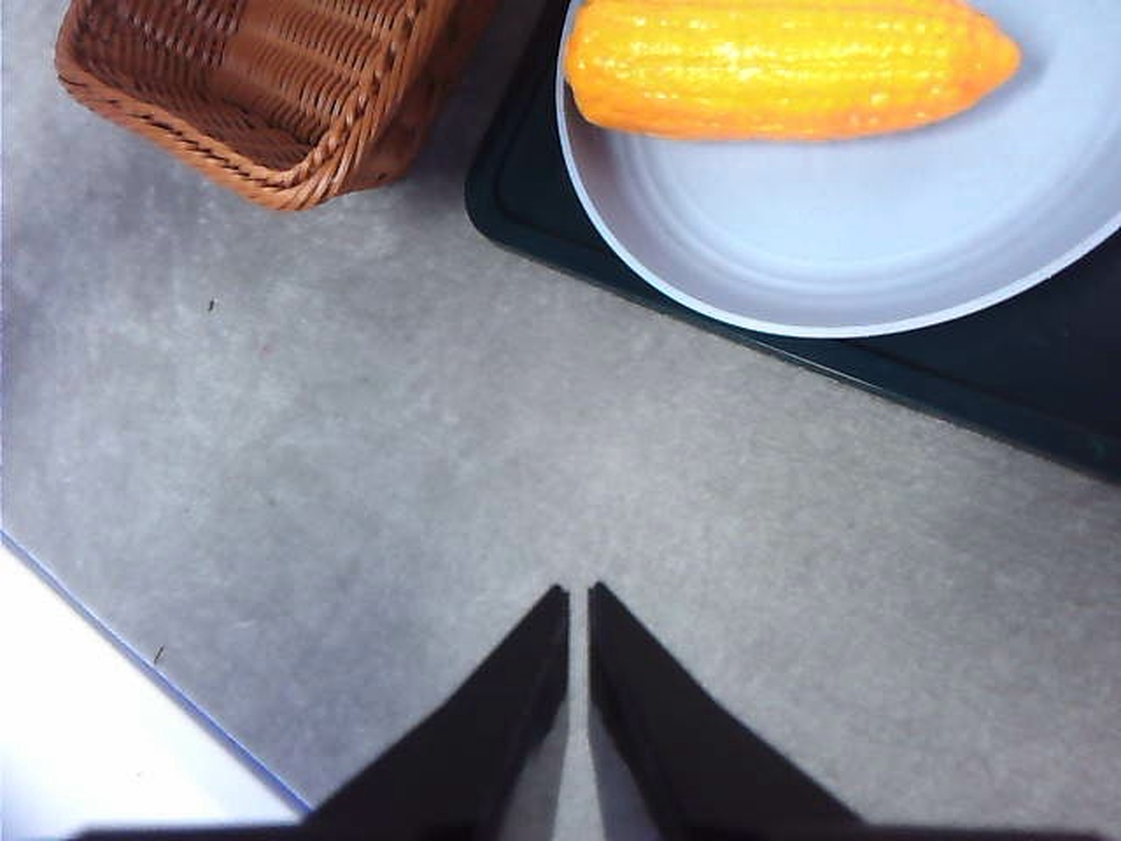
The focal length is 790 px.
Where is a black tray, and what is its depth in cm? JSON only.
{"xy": [1025, 368], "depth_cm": 23.3}
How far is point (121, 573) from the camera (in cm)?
36.9
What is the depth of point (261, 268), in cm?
36.6
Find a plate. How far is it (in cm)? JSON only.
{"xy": [916, 228], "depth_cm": 25.0}
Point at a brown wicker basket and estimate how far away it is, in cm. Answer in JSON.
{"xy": [302, 104], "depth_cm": 35.8}
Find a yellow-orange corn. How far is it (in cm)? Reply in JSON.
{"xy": [668, 69], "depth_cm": 24.7}
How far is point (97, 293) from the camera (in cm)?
41.0
